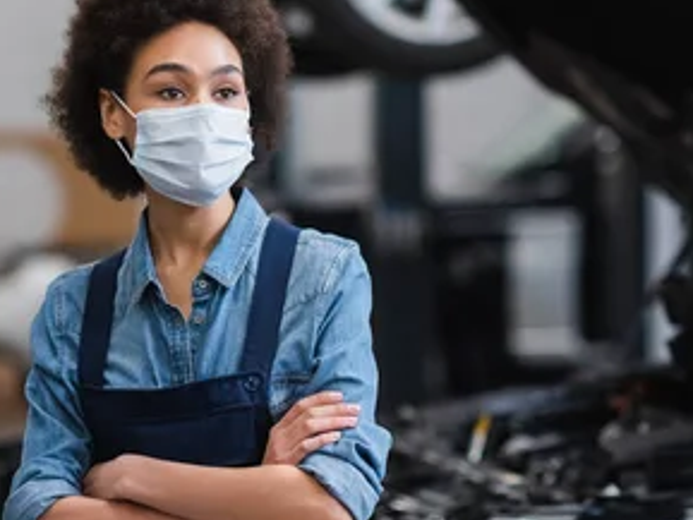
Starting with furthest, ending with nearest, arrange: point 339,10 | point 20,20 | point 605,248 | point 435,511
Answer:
1. point 20,20
2. point 605,248
3. point 339,10
4. point 435,511

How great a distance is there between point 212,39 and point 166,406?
0.46m

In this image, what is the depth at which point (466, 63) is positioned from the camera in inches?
248

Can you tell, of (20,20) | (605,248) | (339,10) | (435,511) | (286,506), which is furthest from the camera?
(20,20)

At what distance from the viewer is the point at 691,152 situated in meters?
4.57

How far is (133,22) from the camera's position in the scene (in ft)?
9.21

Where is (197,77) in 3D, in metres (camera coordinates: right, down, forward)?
(-0.18, -0.22, 2.80)

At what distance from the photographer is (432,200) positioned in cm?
842

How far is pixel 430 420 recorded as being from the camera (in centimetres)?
467

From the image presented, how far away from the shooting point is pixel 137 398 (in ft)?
8.95

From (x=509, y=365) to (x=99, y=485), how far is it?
6.21 metres

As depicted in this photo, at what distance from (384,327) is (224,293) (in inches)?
208

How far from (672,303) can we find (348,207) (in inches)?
143

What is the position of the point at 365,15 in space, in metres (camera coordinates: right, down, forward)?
(0.05, -0.66, 6.23)

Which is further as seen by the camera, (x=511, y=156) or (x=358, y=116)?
(x=358, y=116)

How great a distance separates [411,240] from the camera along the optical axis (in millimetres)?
8065

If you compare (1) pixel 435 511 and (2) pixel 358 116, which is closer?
(1) pixel 435 511

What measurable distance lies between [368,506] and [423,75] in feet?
12.1

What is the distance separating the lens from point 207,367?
272 centimetres

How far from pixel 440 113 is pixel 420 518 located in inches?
367

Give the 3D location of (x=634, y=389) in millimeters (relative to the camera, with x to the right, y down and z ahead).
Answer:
(571, 257, 4606)

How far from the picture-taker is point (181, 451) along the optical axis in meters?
2.72

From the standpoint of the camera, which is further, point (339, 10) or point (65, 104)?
point (339, 10)
